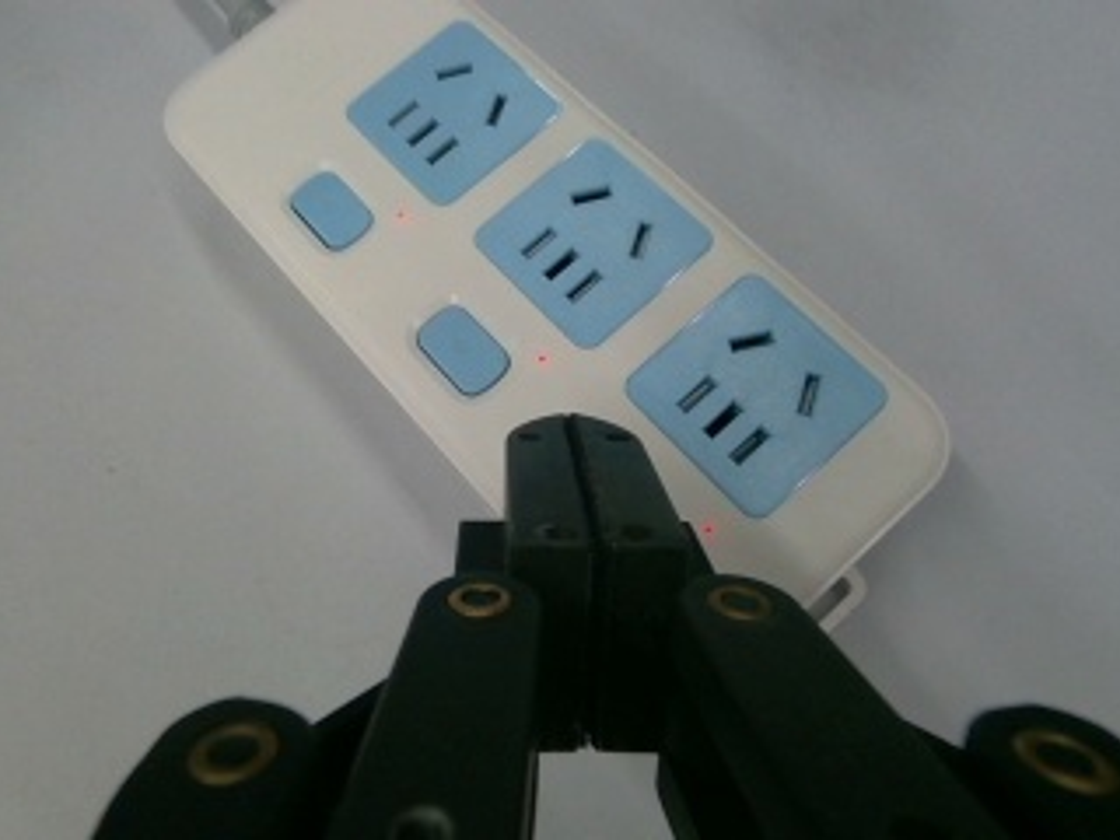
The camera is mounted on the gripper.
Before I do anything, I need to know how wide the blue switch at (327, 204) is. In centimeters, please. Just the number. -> 1.1
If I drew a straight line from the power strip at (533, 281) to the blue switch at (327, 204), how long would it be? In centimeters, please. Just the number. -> 4.6
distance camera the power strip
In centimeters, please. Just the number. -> 14.5
